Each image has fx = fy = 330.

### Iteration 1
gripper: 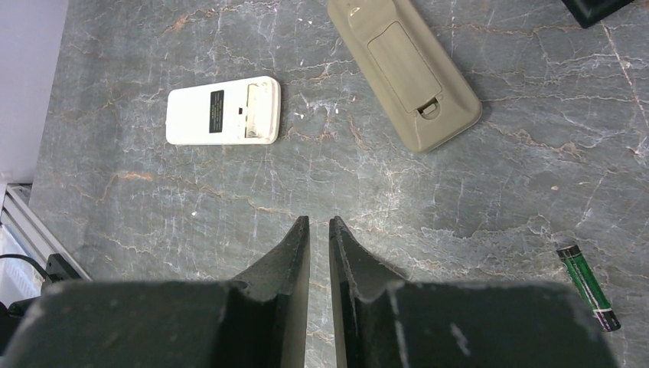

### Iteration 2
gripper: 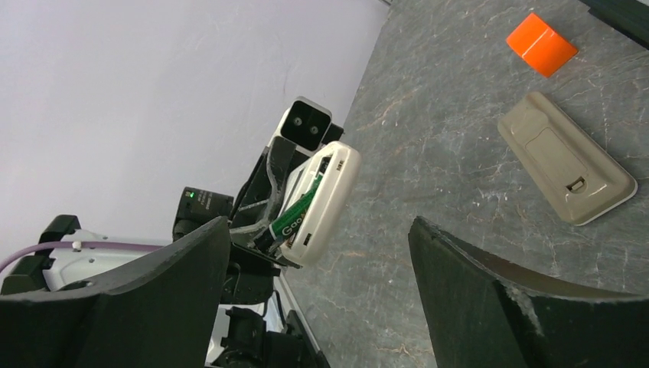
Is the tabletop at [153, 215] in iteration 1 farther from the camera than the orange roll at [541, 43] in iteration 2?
yes
